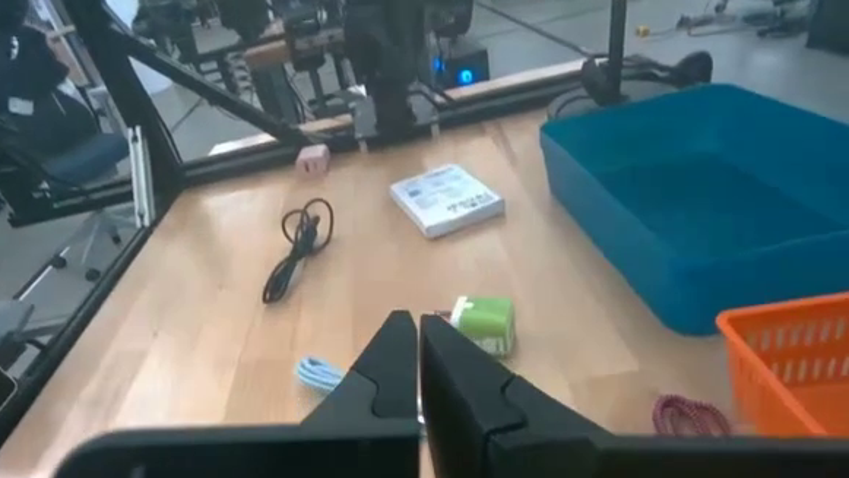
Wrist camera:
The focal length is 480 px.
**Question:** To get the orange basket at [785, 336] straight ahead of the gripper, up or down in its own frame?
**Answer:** down

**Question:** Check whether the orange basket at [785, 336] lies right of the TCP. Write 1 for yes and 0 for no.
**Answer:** 1

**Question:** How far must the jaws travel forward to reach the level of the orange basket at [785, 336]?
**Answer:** 11.8 cm

